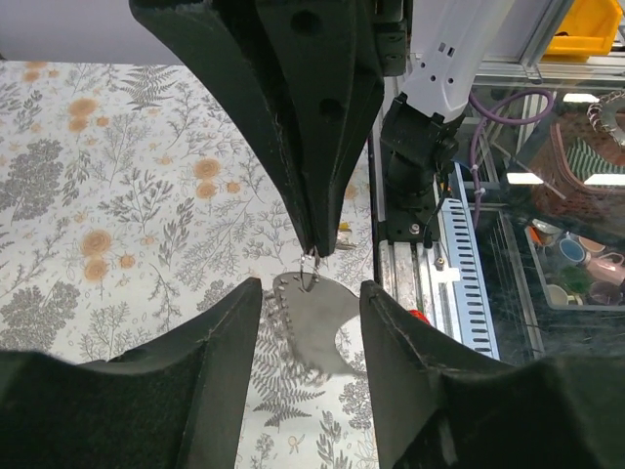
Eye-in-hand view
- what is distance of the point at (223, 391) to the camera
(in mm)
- around 90 millimeters
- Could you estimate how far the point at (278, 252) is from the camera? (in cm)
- around 49.6 centimeters
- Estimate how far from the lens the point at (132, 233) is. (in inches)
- around 20.0 inches
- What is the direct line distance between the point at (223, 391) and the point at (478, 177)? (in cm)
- around 54.7 centimeters
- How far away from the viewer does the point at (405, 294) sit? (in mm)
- around 469 millimeters
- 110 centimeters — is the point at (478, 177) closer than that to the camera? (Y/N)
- Y
